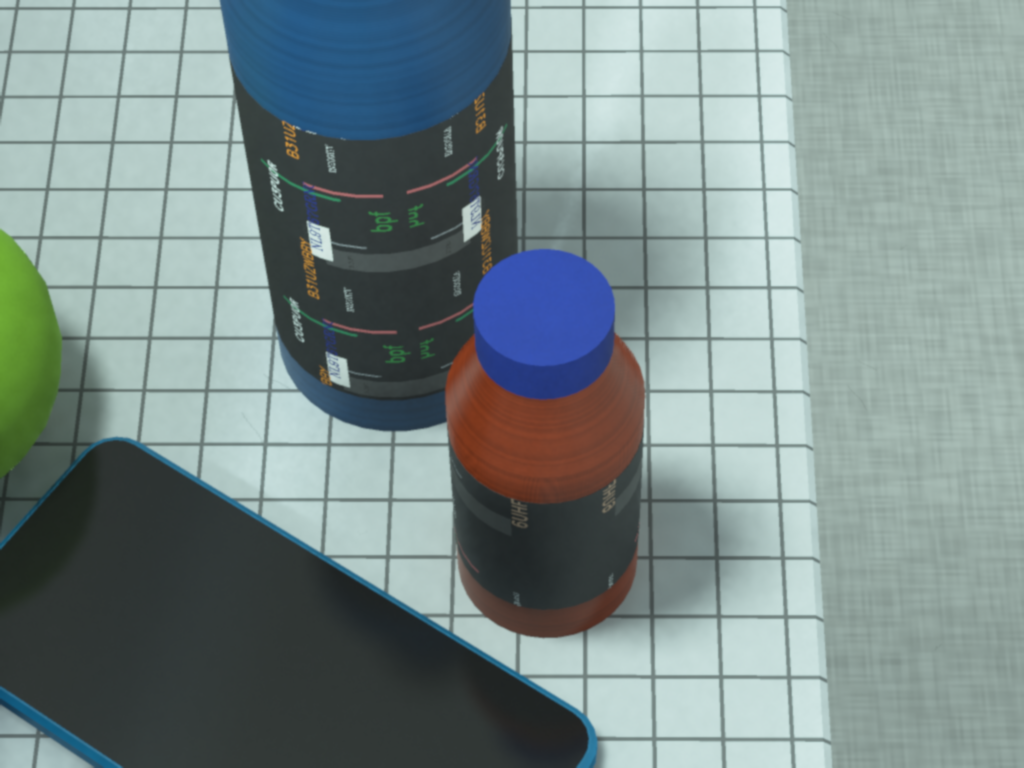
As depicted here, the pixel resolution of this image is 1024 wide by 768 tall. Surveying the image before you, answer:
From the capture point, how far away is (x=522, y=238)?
676 mm

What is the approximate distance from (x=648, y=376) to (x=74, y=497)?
0.491 ft

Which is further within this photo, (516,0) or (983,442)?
(983,442)

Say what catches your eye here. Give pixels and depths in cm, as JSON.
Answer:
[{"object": "bottle", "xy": [545, 448], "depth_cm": 54.2}]

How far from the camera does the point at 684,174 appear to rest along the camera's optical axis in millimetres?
687

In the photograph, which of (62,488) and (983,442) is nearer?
(62,488)

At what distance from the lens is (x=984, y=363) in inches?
69.34

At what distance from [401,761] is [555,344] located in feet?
0.388

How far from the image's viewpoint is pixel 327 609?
60.7 centimetres

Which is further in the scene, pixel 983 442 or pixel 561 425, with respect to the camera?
pixel 983 442

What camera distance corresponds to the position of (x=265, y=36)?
1.733 ft

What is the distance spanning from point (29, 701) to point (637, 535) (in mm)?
150

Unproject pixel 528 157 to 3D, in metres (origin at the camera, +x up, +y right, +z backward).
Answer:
(0.062, 0.005, -0.691)

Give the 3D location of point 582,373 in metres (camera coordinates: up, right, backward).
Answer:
(0.002, 0.015, -0.529)

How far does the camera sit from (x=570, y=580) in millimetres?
587

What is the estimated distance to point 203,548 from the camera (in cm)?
61.7

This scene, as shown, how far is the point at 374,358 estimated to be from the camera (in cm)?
61.5

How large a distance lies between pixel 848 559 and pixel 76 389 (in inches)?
42.78
